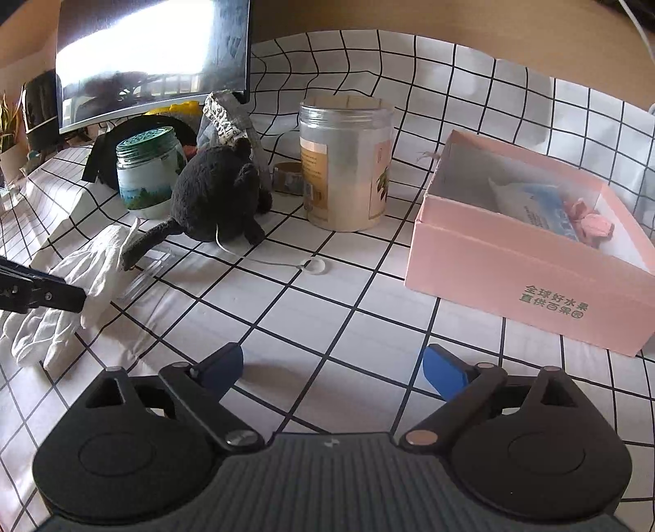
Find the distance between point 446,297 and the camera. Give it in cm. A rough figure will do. About 20cm from the camera.
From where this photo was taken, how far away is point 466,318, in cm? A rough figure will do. 19cm or so.
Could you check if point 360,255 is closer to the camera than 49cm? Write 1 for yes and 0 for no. 1
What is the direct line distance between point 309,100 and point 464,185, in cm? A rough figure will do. Straight line: 19cm.
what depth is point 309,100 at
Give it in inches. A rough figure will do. Somewhere near 9in.
